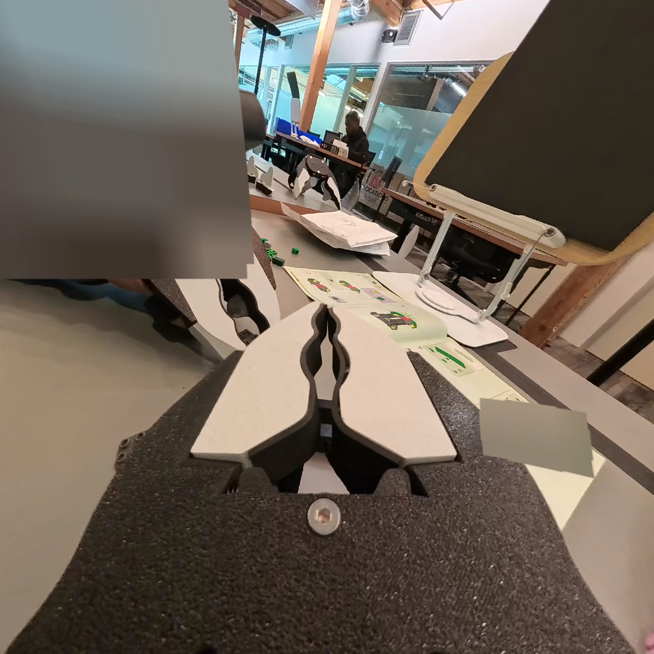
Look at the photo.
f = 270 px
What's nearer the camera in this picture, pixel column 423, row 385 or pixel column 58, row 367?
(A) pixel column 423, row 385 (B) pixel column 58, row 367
(A)
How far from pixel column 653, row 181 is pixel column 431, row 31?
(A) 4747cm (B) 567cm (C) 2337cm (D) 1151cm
(B)
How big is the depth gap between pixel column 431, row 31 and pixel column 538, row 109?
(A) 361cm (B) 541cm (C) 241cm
(A)
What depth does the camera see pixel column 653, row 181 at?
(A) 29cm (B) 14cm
(A)
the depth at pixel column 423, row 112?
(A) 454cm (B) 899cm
(A)
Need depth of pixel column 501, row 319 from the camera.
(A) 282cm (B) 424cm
(A)
